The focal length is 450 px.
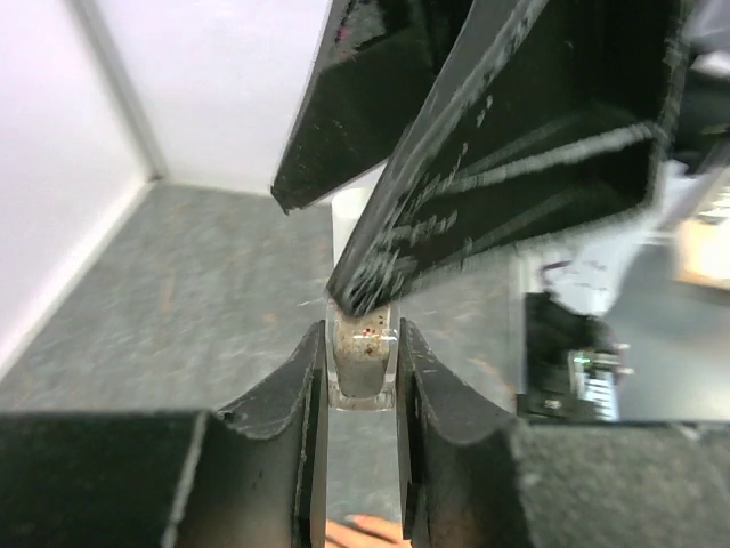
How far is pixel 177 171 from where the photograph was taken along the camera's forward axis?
92.3cm

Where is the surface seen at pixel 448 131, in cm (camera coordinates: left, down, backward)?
(-1.6, -3.1, -9.5)

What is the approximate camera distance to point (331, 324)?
12.5 cm

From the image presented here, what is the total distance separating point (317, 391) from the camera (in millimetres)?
113

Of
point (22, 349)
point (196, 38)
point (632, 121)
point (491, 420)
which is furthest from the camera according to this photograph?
point (196, 38)

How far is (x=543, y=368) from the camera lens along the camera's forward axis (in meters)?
0.620

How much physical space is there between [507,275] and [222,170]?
59.2 centimetres

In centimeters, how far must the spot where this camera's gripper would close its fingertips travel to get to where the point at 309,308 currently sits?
56.1

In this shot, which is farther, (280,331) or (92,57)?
(92,57)

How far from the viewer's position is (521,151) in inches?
4.18

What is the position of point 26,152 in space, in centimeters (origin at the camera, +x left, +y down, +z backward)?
(50.8, -18.1, -65.1)

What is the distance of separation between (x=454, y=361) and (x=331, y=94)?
0.546 metres

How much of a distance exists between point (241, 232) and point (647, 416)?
2.278ft

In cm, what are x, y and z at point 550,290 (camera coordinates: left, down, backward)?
(-21.8, 1.8, -54.4)

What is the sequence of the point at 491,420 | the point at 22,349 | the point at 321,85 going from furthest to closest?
the point at 22,349
the point at 321,85
the point at 491,420

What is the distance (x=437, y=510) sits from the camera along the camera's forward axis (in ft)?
0.258

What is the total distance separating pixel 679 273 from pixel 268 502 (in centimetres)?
84.6

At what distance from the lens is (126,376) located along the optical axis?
62.5cm

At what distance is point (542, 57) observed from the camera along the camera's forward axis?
0.311 feet

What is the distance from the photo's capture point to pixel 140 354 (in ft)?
2.122

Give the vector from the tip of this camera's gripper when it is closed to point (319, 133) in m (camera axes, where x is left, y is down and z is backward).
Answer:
(0.016, -0.067, -0.003)

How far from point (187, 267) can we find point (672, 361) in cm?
76.8

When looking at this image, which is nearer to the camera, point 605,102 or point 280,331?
point 605,102

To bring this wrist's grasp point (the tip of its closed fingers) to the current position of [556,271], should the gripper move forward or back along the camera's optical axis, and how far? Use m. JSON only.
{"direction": "forward", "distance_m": 0.377}

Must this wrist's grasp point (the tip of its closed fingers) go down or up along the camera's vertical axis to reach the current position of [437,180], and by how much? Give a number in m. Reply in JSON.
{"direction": "up", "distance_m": 0.040}

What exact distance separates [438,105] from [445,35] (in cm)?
7.5

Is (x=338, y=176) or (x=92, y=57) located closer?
(x=338, y=176)
